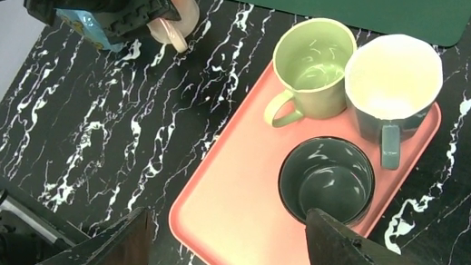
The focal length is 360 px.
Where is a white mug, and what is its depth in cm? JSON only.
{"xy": [392, 75], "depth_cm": 32.4}
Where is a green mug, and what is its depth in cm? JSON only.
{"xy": [315, 58], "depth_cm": 42.4}
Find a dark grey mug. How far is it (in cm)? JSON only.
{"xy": [328, 181], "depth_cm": 40.8}
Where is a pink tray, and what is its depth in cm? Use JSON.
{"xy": [229, 212], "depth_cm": 45.2}
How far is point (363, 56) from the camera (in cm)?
33.0
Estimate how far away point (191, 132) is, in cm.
50.6
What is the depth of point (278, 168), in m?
0.445
